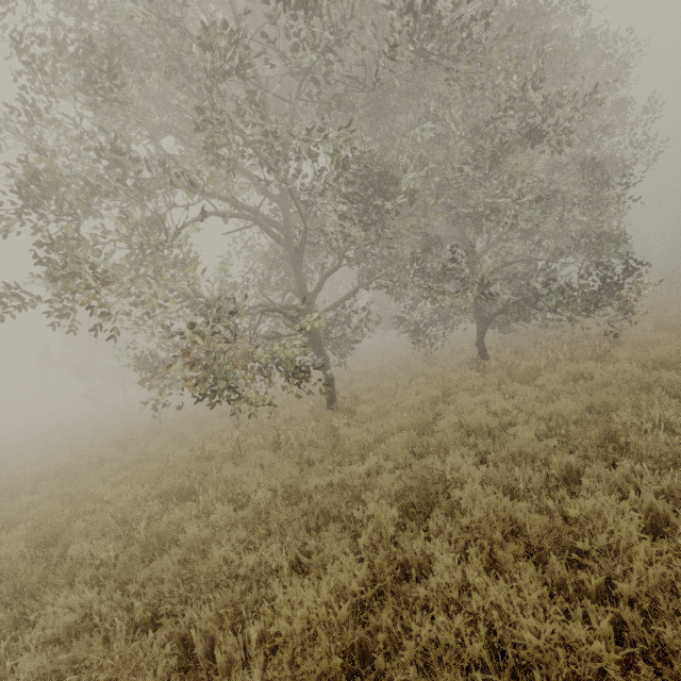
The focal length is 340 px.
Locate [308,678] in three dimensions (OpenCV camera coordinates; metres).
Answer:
(-0.23, 2.43, 2.45)

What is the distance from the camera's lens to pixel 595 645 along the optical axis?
2.14 metres

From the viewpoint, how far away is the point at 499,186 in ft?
28.4

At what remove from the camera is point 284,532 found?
4.58 m

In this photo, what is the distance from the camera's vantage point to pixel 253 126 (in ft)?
24.4

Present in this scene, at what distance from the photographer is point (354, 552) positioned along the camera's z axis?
13.5 feet

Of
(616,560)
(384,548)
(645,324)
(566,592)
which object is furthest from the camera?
(645,324)

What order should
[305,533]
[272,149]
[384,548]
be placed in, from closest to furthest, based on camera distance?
[384,548], [305,533], [272,149]

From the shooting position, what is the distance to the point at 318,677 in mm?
2520

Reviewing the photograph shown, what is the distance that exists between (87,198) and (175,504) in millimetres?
6414

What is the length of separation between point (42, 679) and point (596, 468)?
21.6 ft

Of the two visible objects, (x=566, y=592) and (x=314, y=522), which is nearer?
(x=566, y=592)

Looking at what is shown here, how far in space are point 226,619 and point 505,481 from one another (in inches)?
144

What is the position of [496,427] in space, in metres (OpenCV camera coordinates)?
(3.20, 1.78, 6.99)

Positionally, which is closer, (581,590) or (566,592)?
(566,592)

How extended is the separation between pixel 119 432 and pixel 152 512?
12.9 meters

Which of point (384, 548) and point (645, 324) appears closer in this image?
point (384, 548)

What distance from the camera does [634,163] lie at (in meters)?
12.4

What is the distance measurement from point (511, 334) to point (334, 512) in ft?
57.2

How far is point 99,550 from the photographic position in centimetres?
552

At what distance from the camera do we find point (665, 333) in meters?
10.2

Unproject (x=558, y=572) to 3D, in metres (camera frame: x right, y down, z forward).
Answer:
(2.00, 2.14, 3.13)

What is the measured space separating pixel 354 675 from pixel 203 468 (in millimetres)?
6110
